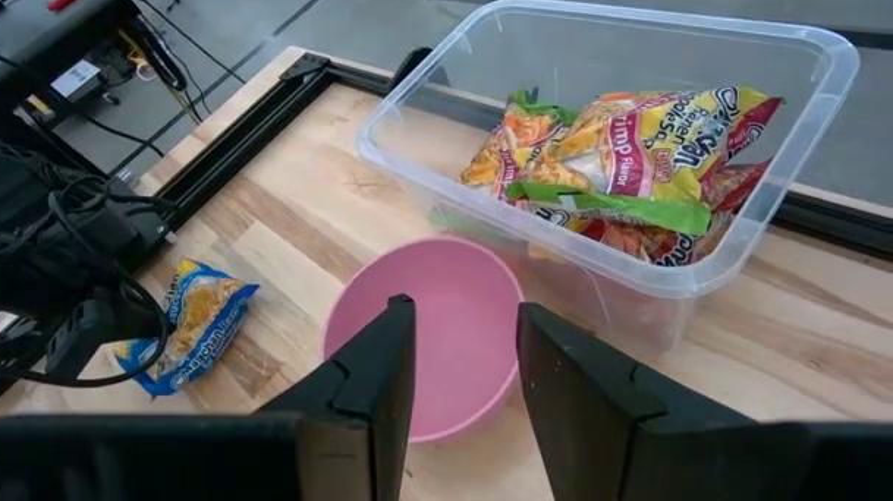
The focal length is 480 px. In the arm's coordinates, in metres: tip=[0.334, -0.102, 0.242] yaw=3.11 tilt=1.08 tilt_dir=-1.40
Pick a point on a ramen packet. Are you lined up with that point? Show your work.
Ramen packet: pixel (207, 298)
Going straight down, the gripper lands: below the picture
Offset right in the picture ~ -0.319 m
Offset up in the picture ~ 0.196 m
Picture right, in the arm's axes = (cos(yaw), sin(yaw)) = (cos(3.11), sin(3.11)) = (-1.000, 0.032)
Picture up, in the arm's axes = (-sin(yaw), cos(yaw)) = (-0.032, -1.000)
Move = offset right * picture right + offset up * picture up = -0.319 * (-1.000, 0.032) + 0.196 * (-0.032, -1.000) = (0.313, -0.206) m
Target = tip + move = (0.334, -0.102) + (0.313, -0.206) = (0.647, -0.308) m
Length of the move = sqrt(0.313**2 + (-0.206)**2) = 0.375 m
Lined up (within 0.02 m)? 0.375 >= 0.02, so no
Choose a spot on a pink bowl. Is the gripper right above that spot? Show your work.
Pink bowl: pixel (445, 271)
Going straight down, the gripper lands: below the picture
Offset right in the picture ~ -0.069 m
Offset up in the picture ~ 0.163 m
Picture right, in the arm's axes = (cos(yaw), sin(yaw)) = (cos(3.11), sin(3.11)) = (-1.000, 0.032)
Picture up, in the arm's axes = (-sin(yaw), cos(yaw)) = (-0.032, -1.000)
Move = offset right * picture right + offset up * picture up = -0.069 * (-1.000, 0.032) + 0.163 * (-0.032, -1.000) = (0.064, -0.165) m
Target = tip + move = (0.334, -0.102) + (0.064, -0.165) = (0.398, -0.267) m
Length of the move = sqrt(0.064**2 + (-0.165)**2) = 0.177 m
Lined up (within 0.02 m)? 0.177 >= 0.02, so no
